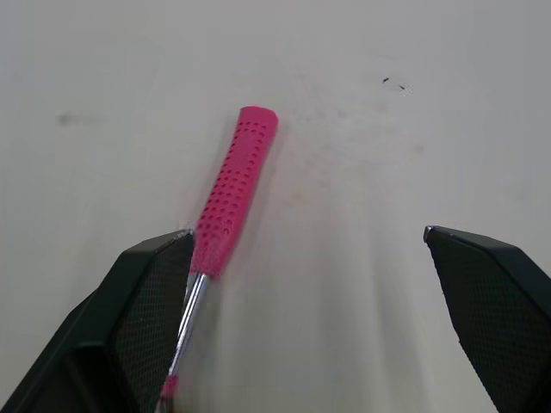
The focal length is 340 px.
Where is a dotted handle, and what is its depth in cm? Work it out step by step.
Location: (225, 211)
Opposite edges: (215, 184), (251, 198)
Size in pixels = sqrt((251 - 215)^2 + (198 - 184)^2) = 39 px
Real size: about 2.0 cm
Depth = focal length * real size / size in pixels = 340 * 2.0 / 39 = 17.4 cm
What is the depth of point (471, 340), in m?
0.08
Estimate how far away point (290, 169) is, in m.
0.18
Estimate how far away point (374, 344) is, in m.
0.14
